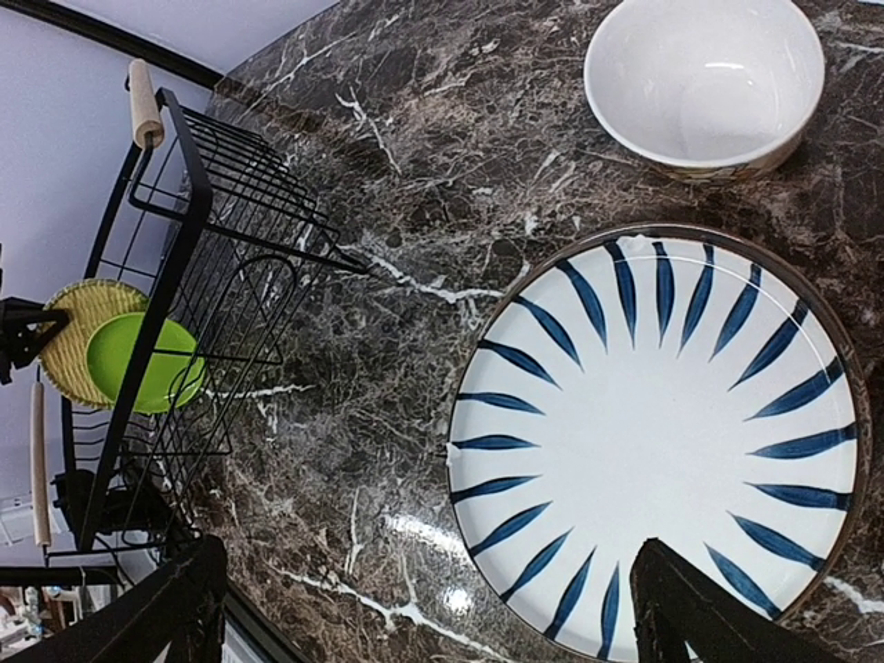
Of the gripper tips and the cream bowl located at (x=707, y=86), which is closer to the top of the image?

The cream bowl located at (x=707, y=86).

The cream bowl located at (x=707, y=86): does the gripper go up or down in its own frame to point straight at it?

Up.

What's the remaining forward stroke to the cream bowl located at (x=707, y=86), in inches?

About 7.0 inches.

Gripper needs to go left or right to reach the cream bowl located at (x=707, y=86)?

Right.

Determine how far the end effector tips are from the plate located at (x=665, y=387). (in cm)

About 15.0 centimeters.

